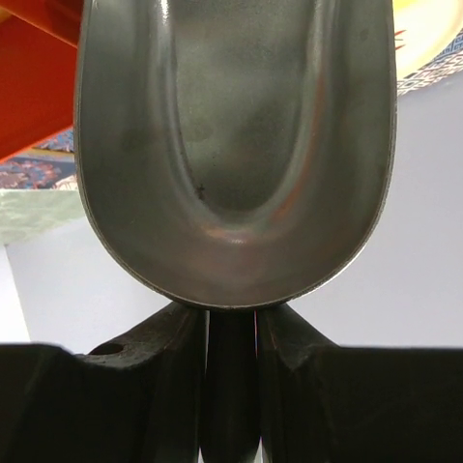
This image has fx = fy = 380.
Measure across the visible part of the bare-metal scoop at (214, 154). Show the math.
Physical size ≈ 8.2 cm
Endpoints: (77, 154), (391, 154)
Size in the image = 391 - 77 = 314 px
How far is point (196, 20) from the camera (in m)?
0.11
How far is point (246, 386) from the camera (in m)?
0.10
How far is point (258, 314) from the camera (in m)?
0.10
